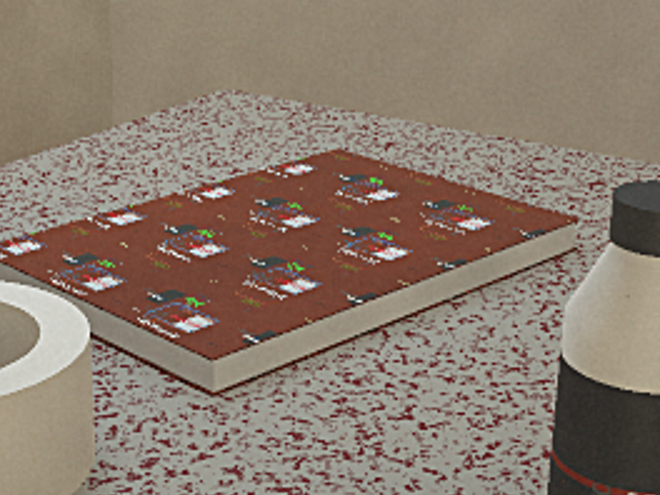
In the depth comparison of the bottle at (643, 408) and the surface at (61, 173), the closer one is the bottle at (643, 408).
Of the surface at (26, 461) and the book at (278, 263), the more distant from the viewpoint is the book at (278, 263).
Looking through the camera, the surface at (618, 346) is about 0.40 m away.
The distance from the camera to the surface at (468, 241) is 0.68 m.
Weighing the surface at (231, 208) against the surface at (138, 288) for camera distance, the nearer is the surface at (138, 288).
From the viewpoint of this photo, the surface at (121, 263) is 0.64 m away.
